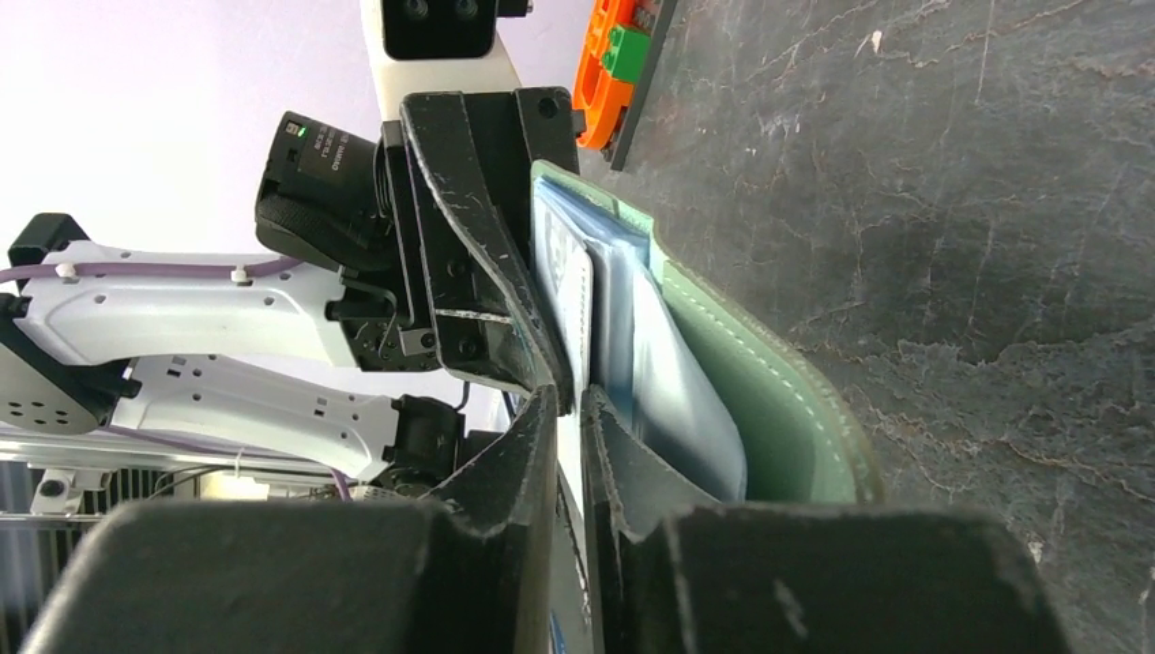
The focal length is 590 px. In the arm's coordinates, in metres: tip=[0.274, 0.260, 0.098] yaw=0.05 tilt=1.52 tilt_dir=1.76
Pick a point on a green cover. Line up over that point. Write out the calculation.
Green cover: pixel (804, 439)
Spot straight below the gripper: (864, 435)
Gap right in the picture ≈ 0.046 m, after correcting for the viewing angle (in raw pixels, the point is left of the landing spot)
Gap up in the picture ≈ -0.024 m
Picture right, in the arm's axes = (cos(yaw), sin(yaw)) = (cos(0.05), sin(0.05)) = (0.999, 0.050)
Picture up, in the arm's axes = (-sin(yaw), cos(yaw)) = (-0.050, 0.999)
Move = gap right * picture right + gap up * picture up = 0.046 * (0.999, 0.050) + (-0.024) * (-0.050, 0.999) = (0.047, -0.022) m
New position = tip + move = (0.274, 0.260) + (0.047, -0.022) = (0.321, 0.238) m
Distance to move = sqrt(0.047^2 + (-0.022)^2) = 0.052 m
Lined up already (within 0.02 m)? 0.052 >= 0.02, so no
